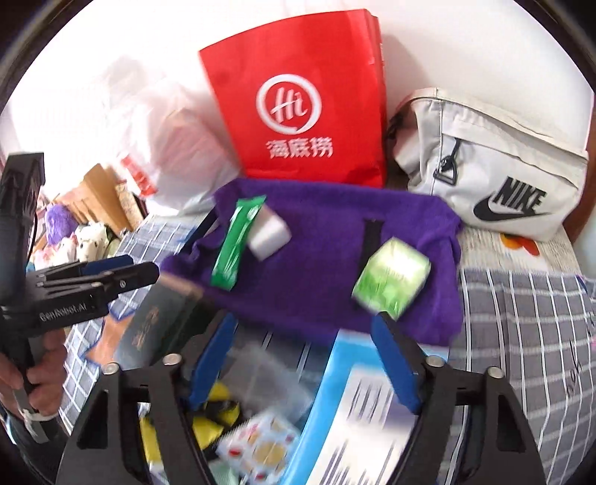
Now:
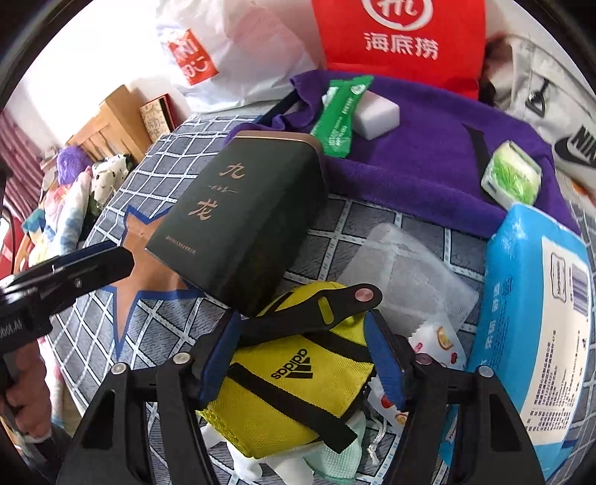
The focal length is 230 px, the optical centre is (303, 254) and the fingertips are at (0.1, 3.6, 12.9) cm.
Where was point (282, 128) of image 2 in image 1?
[196, 258]
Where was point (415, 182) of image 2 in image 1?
[267, 317]
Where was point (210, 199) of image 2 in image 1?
[141, 336]
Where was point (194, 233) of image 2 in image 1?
[135, 355]
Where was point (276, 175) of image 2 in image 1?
[171, 323]
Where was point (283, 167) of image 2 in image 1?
[177, 316]
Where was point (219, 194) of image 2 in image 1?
[145, 333]
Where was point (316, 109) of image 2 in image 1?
[226, 231]
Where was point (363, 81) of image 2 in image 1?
[258, 202]
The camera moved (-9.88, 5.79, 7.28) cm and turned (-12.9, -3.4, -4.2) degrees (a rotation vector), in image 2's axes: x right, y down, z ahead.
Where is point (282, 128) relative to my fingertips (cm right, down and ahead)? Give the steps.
In image 1: (196, 258)
Lens distortion: too large to triangulate
Depth ≈ 20.9 cm
Right of the camera ≈ -2.1 cm
Down from the camera ≈ -12.8 cm
From the fingertips = (right, down, depth) - fingertips = (-2.1, -12.8, 20.9) - (0.1, 3.6, 12.9) = (-2.2, -16.4, 8.0) cm
Between the fingers? no
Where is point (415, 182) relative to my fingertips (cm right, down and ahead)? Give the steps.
In image 1: (267, 317)
Lens distortion: too large to triangulate
Depth ≈ 13.7 cm
Right of the camera ≈ 7.6 cm
Down from the camera ≈ -4.8 cm
From the fingertips = (right, down, depth) - fingertips = (7.6, -4.8, 13.7) - (0.1, 3.6, 12.9) = (7.5, -8.4, 0.8) cm
Between the fingers? no
